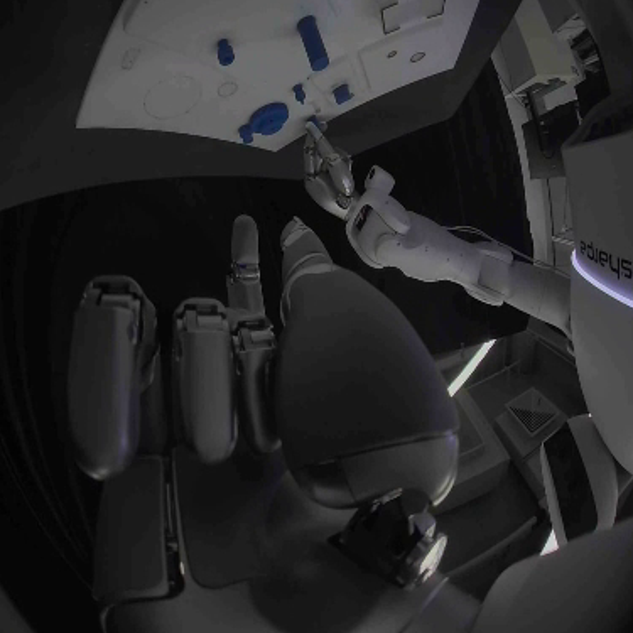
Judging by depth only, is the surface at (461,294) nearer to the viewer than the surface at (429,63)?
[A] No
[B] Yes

A

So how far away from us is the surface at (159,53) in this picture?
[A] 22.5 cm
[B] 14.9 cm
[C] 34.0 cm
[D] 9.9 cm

D

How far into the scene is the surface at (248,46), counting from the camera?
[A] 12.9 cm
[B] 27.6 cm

A

